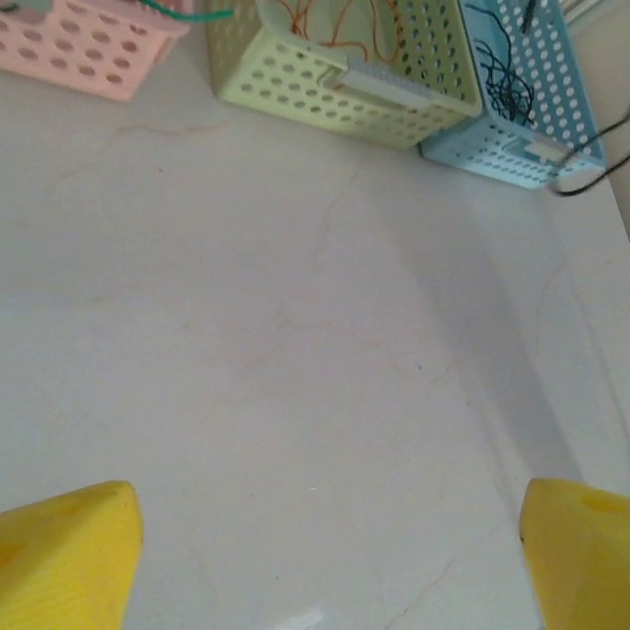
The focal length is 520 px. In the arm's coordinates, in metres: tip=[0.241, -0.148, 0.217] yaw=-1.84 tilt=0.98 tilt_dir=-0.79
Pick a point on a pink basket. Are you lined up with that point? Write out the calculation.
Pink basket: at (99, 46)
Spot straight below the gripper: (79, 507)
Gap right in the image ≈ -0.036 m (measured in the arm's xy plane; from this camera angle, the point appears right of the landing spot)
Gap up in the image ≈ 0.225 m
Image right, in the arm's axes = (cos(yaw), sin(yaw)) = (cos(-1.84), sin(-1.84)) = (-0.266, -0.964)
Image up, in the arm's axes = (-sin(yaw), cos(yaw)) = (0.964, -0.266)
Move = gap right × image right + gap up × image up = -0.036 × (-0.266, -0.964) + 0.225 × (0.964, -0.266) = (0.226, -0.025) m
Target = tip + move = (0.241, -0.148) + (0.226, -0.025) = (0.467, -0.173) m
Distance to move = √(0.226² + (-0.025)²) = 0.227 m
Lined up (within 0.02 m)? 0.227 ≥ 0.02, so no
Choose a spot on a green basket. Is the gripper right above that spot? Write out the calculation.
Green basket: at (278, 72)
Spot straight below the gripper: (79, 507)
Gap right in the image ≈ 0.070 m
Gap up in the image ≈ 0.267 m
Image right, in the arm's axes = (cos(yaw), sin(yaw)) = (cos(-1.84), sin(-1.84)) = (-0.266, -0.964)
Image up, in the arm's axes = (-sin(yaw), cos(yaw)) = (0.964, -0.266)
Move = gap right × image right + gap up × image up = 0.070 × (-0.266, -0.964) + 0.267 × (0.964, -0.266) = (0.239, -0.139) m
Target = tip + move = (0.241, -0.148) + (0.239, -0.139) = (0.480, -0.287) m
Distance to move = √(0.239² + (-0.139)²) = 0.276 m
Lined up (within 0.02 m)? 0.276 ≥ 0.02, so no
